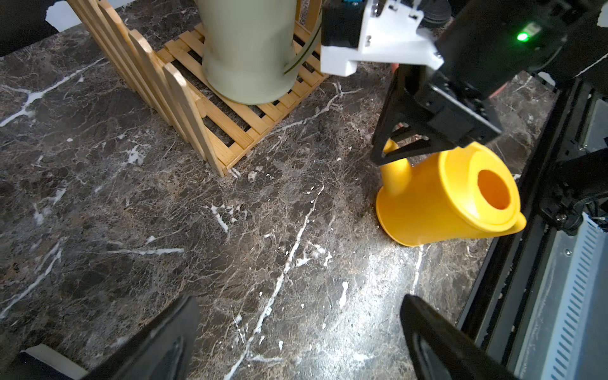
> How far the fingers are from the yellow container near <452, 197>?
19 cm
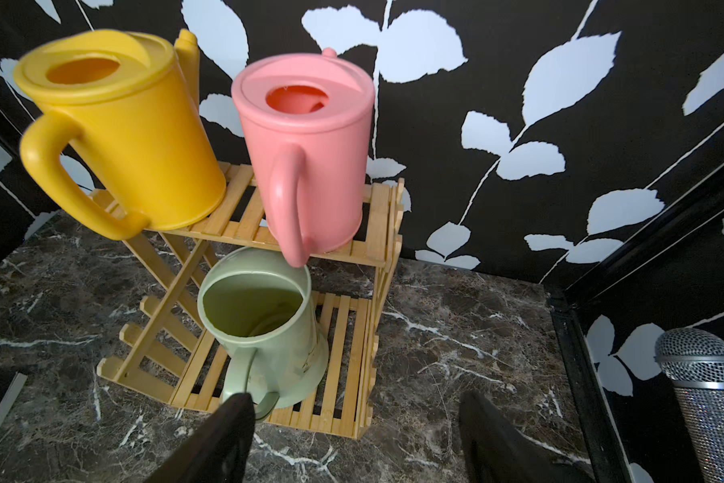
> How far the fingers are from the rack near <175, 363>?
43 cm
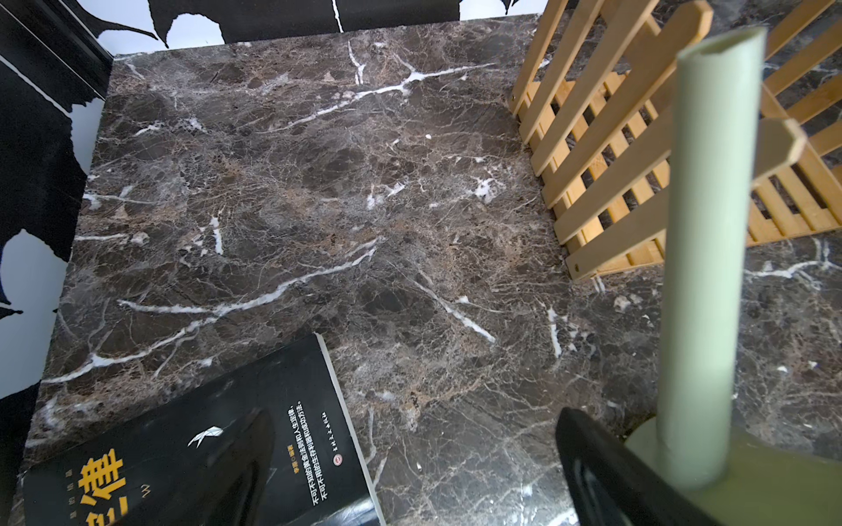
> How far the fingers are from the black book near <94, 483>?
26 cm
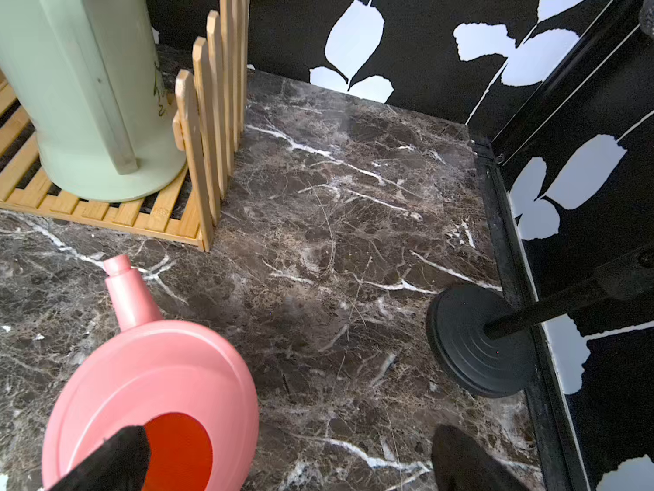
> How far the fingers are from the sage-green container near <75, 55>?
25 cm
